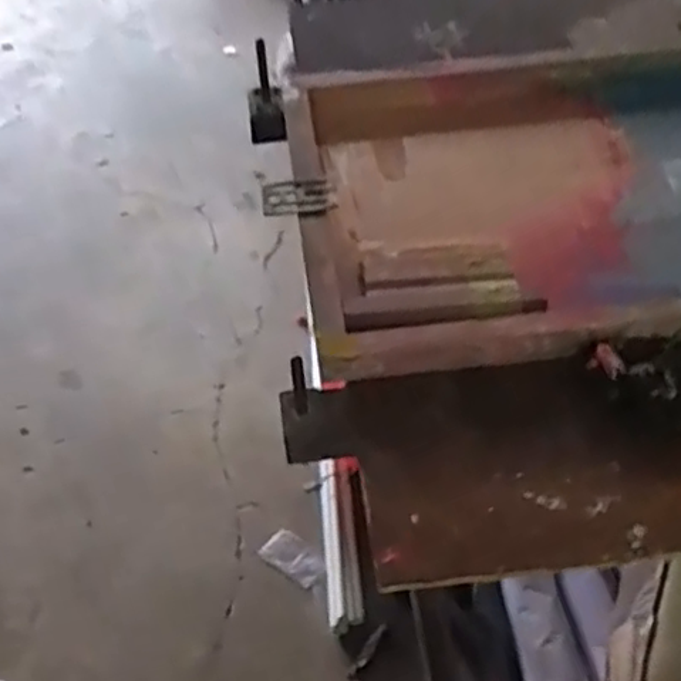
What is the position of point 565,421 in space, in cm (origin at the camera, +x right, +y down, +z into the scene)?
(20.5, 7.7, 78.2)

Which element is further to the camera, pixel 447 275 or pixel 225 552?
pixel 225 552

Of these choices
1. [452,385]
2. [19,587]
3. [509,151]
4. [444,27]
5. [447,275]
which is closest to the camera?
[452,385]

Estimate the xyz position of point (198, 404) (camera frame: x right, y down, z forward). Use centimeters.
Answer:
(-33.2, 15.4, 197.3)

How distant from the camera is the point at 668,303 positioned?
2.729 feet

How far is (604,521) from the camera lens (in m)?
0.722

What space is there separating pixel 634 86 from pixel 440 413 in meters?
0.582

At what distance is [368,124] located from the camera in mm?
1123

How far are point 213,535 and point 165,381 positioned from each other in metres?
0.436

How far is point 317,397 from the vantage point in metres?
0.834

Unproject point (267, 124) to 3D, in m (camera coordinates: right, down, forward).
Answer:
(-0.095, -0.268, 1.164)

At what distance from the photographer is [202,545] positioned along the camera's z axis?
174.7 centimetres

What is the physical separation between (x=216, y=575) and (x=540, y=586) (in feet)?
2.272

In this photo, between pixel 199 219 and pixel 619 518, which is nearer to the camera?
pixel 619 518

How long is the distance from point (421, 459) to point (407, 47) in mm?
745

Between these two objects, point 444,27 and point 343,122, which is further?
point 444,27

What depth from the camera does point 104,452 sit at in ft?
6.152

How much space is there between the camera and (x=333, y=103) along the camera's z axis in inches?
43.29

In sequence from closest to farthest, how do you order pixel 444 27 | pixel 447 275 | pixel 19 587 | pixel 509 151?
pixel 447 275, pixel 509 151, pixel 444 27, pixel 19 587

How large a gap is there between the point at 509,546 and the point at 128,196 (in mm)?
2063

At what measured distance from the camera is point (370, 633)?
1.565 meters

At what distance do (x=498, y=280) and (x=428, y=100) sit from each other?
33.4 cm

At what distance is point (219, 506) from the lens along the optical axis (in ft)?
5.875
